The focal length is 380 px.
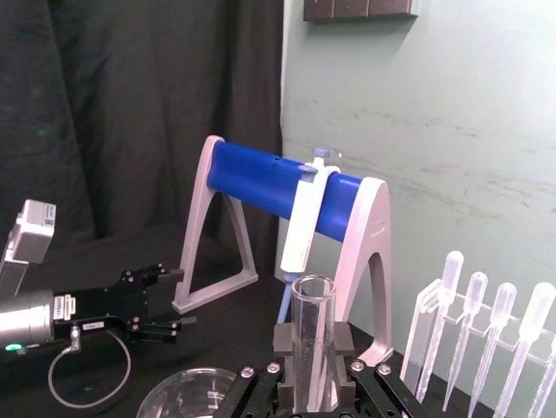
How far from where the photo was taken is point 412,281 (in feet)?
2.842

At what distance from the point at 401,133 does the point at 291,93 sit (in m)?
0.336

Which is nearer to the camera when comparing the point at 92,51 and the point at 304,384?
the point at 304,384

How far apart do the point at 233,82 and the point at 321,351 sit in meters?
0.878

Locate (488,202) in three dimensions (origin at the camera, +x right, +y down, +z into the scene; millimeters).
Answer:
(391, -12, 698)

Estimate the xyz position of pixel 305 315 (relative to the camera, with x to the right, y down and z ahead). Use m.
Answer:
(0.010, 0.038, 0.136)

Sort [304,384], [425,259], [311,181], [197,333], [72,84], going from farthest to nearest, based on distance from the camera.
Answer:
1. [425,259]
2. [72,84]
3. [197,333]
4. [311,181]
5. [304,384]

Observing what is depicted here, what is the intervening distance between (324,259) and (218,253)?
0.368 meters

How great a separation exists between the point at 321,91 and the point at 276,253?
1.764ft

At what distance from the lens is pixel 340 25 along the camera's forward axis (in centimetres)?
83.8

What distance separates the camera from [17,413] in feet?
1.420

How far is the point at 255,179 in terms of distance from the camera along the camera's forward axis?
50.3 cm

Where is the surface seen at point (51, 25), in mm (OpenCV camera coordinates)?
(-393, -318, 664)

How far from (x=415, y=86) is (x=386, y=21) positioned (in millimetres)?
144

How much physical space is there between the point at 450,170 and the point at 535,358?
0.498 metres

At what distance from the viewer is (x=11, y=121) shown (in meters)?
0.677

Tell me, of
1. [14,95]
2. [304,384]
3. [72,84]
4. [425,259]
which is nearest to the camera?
[304,384]

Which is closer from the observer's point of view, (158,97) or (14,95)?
(14,95)

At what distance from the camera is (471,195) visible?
28.18 inches

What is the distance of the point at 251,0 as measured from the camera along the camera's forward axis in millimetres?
878

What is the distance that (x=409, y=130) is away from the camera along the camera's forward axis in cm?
77.9

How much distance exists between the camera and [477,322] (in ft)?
1.062

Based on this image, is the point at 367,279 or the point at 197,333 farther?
the point at 367,279
